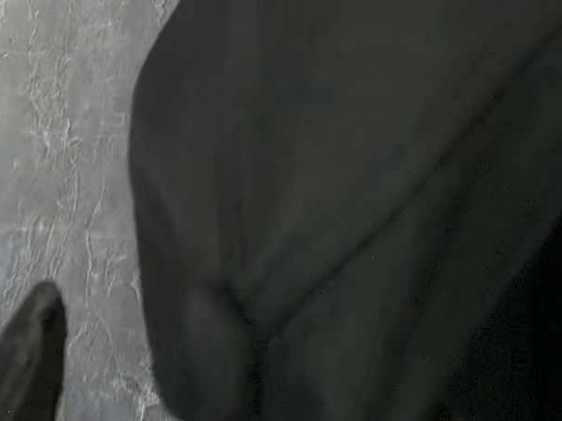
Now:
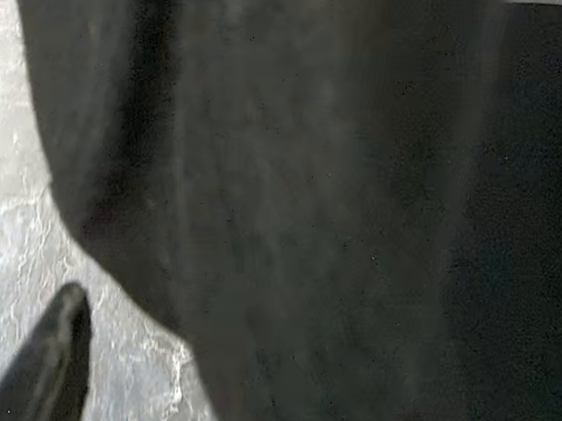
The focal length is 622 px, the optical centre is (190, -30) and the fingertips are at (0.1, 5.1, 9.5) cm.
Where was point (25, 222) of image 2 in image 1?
[15, 248]
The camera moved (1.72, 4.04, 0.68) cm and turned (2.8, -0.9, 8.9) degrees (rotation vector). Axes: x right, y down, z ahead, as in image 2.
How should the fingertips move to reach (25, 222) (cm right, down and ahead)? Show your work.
In image 1: (15, 248)
Lens distortion: small
Corrected for the turn = (15, 248) rotated by (-2.8, 0.9, -8.9) degrees = (70, 308)
Disparity in y = 308 - 222 = 86 px
Pixels from centre = 308 - (-30) = 338 px
Depth = (focal length · move down - pixels from centre · move ahead) / disparity = (622 · 4.04 - 338 · 0.68) / 86 = (2512.88 - 229.84) / 86 = 2283.04 / 86 = 26.5 cm
Right of the camera ≈ -7.0 cm
Down from the camera ≈ 10.1 cm
From the fingertips = (right, down, depth) - fingertips = (-7.0, 10.1, 26.5) - (0.1, 5.1, 9.5) = (-7.1, 5.0, 17.0) cm
Is that point where the fingertips would close? no
